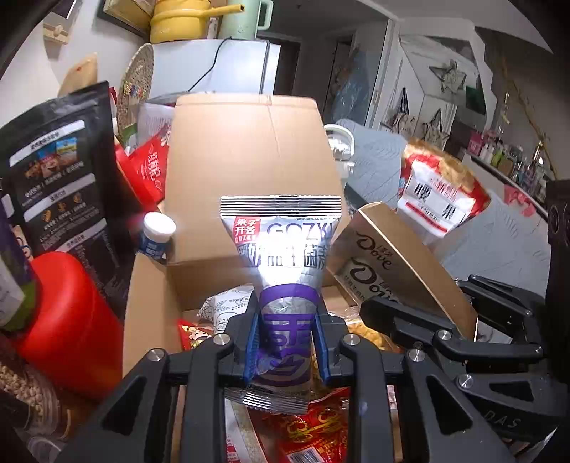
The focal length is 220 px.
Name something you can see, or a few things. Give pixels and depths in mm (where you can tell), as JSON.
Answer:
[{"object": "red canister", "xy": [71, 320]}, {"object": "open cardboard box", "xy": [246, 171], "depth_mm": 251}, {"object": "small white-capped bottle", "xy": [156, 234], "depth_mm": 176}, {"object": "white patterned packet", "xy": [228, 306], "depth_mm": 210}, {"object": "silver-and-purple GOZKI snack pouch", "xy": [283, 270], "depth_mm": 93}, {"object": "black pouch", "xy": [60, 164]}]

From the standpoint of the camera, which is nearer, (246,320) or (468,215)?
(246,320)

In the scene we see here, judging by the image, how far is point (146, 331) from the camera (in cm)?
13.0

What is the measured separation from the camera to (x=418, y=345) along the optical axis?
3.09 inches

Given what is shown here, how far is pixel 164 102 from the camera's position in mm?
302

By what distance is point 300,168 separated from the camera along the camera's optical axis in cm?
27.6

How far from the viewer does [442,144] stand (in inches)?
71.11

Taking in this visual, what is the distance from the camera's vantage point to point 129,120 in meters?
0.326

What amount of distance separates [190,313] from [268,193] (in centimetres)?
17.9

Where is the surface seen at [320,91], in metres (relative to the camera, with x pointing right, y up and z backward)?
(0.510, 2.072, -2.489)

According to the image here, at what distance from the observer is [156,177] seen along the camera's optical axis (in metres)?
0.287

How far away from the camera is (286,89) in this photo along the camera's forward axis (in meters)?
2.992

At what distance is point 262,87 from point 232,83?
0.119 metres

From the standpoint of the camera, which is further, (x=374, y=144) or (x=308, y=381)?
(x=374, y=144)

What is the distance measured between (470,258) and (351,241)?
26.82 inches

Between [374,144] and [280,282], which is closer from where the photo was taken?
[280,282]

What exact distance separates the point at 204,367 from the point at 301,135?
304 millimetres

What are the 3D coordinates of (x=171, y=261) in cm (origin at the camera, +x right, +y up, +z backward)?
(-11.5, -2.1, -20.2)
